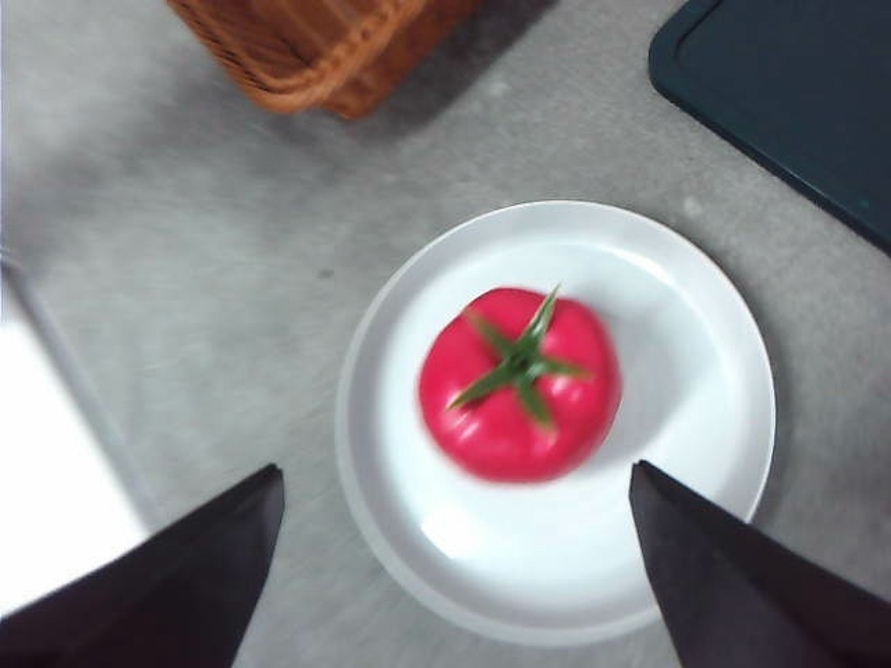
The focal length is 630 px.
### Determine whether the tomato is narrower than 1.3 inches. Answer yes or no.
no

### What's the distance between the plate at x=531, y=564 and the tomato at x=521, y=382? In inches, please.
The distance of the plate at x=531, y=564 from the tomato at x=521, y=382 is about 3.4 inches.

